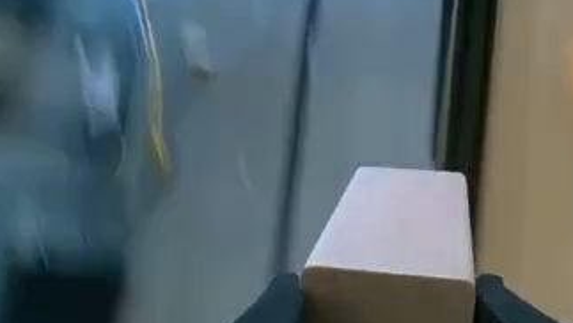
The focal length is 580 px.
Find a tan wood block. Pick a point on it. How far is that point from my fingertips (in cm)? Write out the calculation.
Where the fingertips would meet: pixel (391, 304), depth ~ 11.0 cm
Tan wood block: pixel (387, 290), depth ~ 9.3 cm
Ahead = object depth - fingertip depth = 9.3 - 11.0 = -1.7 cm
Right of the fingertips ~ -0.2 cm
Down from the fingertips ~ -0.5 cm
Distance = sqrt(ahead**2 + right**2 + down**2) = sqrt((-1.7)**2 + (-0.2)**2 + (-0.5)**2) = 1.8 cm
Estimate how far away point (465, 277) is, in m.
0.09
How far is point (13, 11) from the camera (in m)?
2.14
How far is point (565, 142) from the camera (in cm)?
34.9
